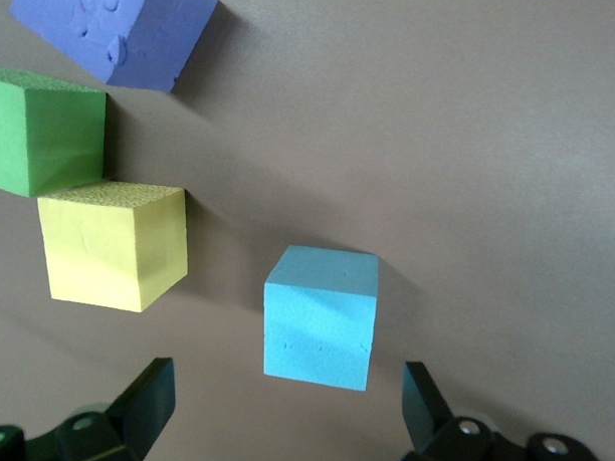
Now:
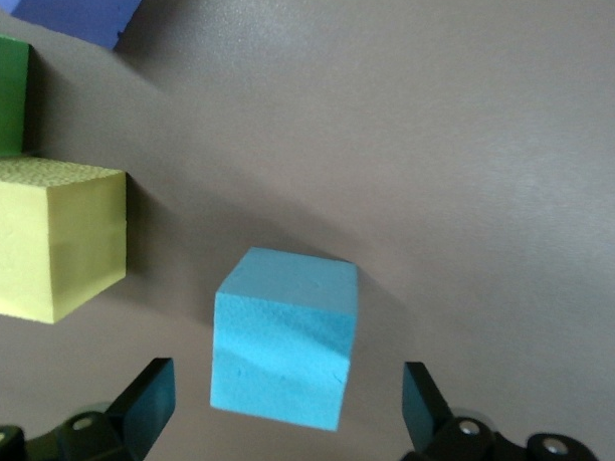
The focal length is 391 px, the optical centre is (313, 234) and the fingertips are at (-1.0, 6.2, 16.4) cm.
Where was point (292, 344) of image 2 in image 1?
[327, 322]
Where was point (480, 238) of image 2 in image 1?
[485, 228]
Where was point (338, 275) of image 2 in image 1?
[362, 265]
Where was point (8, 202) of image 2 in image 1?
[105, 220]
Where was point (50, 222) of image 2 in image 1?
[136, 234]
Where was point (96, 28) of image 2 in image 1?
[160, 79]
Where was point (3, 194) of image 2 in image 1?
[101, 214]
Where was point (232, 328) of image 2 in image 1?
[279, 311]
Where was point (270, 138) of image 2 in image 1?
[300, 154]
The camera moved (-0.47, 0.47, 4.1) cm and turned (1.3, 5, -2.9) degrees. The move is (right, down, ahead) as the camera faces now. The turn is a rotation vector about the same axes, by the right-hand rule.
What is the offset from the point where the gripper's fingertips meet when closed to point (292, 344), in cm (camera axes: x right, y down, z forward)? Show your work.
Match in image 1: (327, 322)
Lens distortion: small
With the camera's turn undone = (327, 322) rotated by (-1.3, -5, 2.9) degrees = (288, 331)
Parallax in y = 331 - 344 = -13 px
Pixels from centre = 331 - 234 = 97 px
Depth = (focal length * move down - pixels from centre * move ahead) / parallax = (391 * 0.47 - 97 * 4.1) / (-13) = (183.77 - 397.7) / (-13) = -213.93 / (-13) = 16.5 cm
Right of the camera = (x - centre x) * depth / focal length = (292 - 313) * 16.5 / 391 = -0.9 cm
Down from the camera = (y - centre y) * depth / focal length = (344 - 234) * 16.5 / 391 = 4.6 cm
Offset = (right, down, depth) - fingertips = (-0.9, 4.6, 16.5) - (-1.0, 6.2, 16.4) = (0.1, -1.6, 0.1) cm
Between the fingers? maybe
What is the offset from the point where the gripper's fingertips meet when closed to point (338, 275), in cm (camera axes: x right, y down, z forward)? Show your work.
Match in image 1: (362, 265)
Lens distortion: small
With the camera's turn undone = (362, 265) rotated by (-1.3, -5, 2.9) degrees = (326, 275)
Parallax in x = 326 - 338 = -12 px
Pixels from centre = 326 - 313 = 13 px
Depth = (focal length * move right - pixels from centre * move ahead) / parallax = (391 * (-0.47) - 13 * 4.1) / (-12) = (-183.77 - 53.3) / (-12) = -237.07 / (-12) = 19.8 cm
Right of the camera = (x - centre x) * depth / focal length = (338 - 313) * 19.8 / 391 = 1.3 cm
Down from the camera = (y - centre y) * depth / focal length = (275 - 234) * 19.8 / 391 = 2.1 cm
Offset = (right, down, depth) - fingertips = (1.3, 2.1, 19.8) - (-1.0, 6.2, 16.4) = (2.3, -4.1, 3.4) cm
Between the fingers? no
